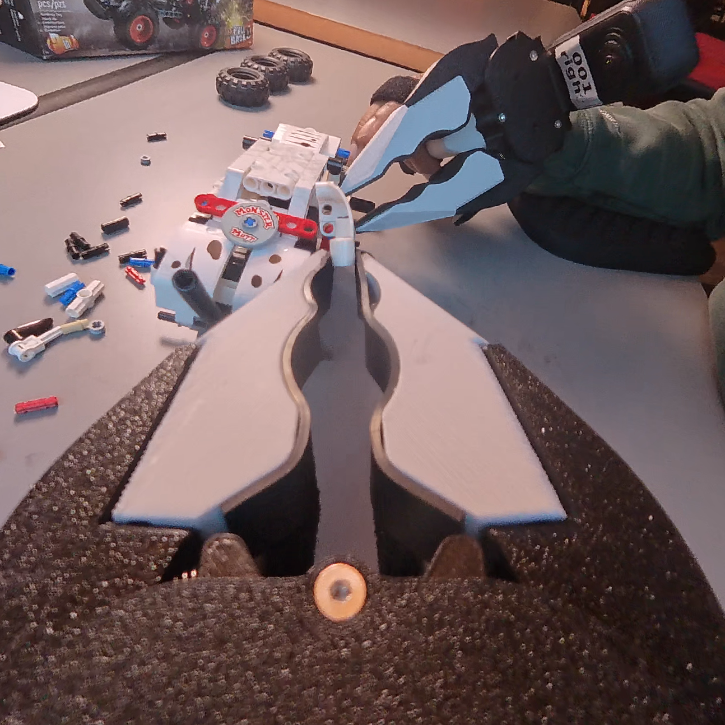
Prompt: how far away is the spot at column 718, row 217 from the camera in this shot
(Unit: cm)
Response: Depth: 38.2 centimeters.

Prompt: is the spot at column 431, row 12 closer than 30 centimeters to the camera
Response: No

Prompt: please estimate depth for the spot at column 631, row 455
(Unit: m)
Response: Somewhere near 0.257 meters.

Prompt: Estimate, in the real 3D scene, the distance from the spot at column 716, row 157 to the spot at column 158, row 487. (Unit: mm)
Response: About 460 millimeters, straight-line.

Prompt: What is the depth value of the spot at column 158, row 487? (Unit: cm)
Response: 7.0 centimeters.

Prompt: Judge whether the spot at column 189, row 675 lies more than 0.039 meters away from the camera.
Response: Yes

